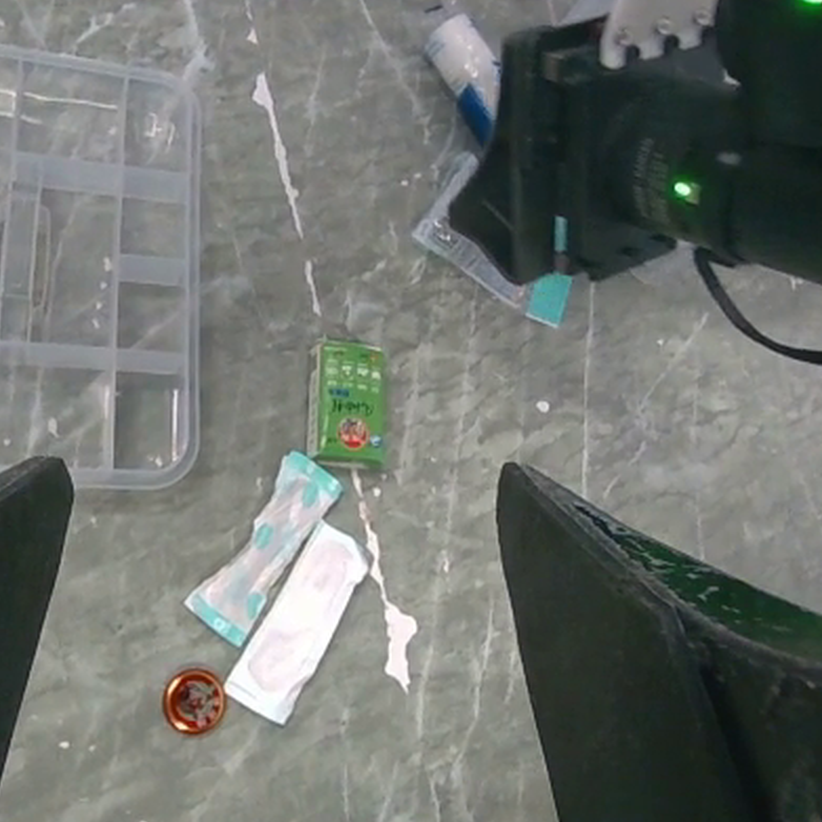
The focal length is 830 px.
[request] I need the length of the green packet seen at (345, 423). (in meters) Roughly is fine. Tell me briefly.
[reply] The object referred to as the green packet seen at (345, 423) is roughly 0.06 metres long.
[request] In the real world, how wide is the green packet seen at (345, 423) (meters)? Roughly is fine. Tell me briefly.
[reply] The estimated width of the green packet seen at (345, 423) is 0.04 metres.
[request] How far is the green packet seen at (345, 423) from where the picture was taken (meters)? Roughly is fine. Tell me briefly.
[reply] The depth of the green packet seen at (345, 423) is 0.38 metres.
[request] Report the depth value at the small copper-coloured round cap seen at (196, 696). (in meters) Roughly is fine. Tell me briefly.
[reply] The depth of the small copper-coloured round cap seen at (196, 696) is 0.34 metres.
